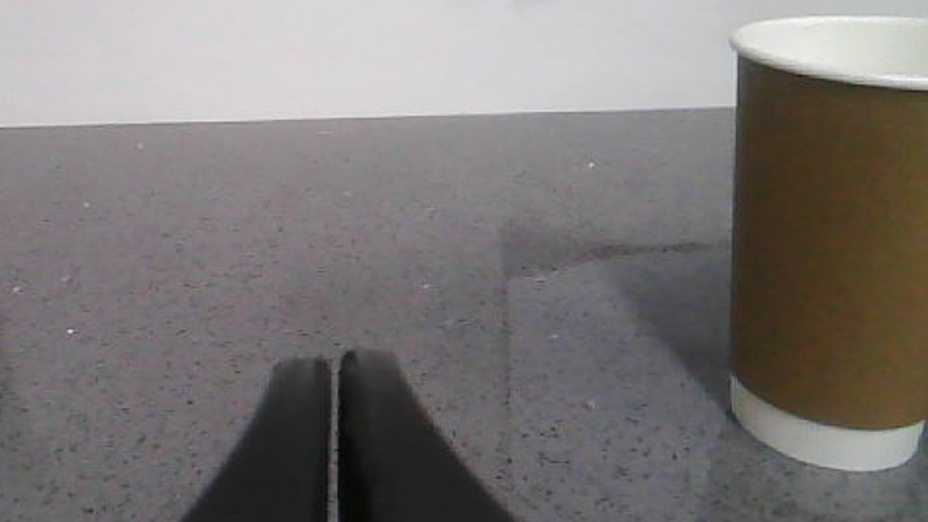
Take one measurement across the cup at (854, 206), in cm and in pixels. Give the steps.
Actual span ≈ 15.0 cm
Endpoints: (854, 16), (854, 469)
Apparent span = 469 - 16 = 453 px
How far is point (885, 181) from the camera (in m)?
0.271
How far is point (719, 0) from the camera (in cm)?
68.4
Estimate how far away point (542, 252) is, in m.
0.472
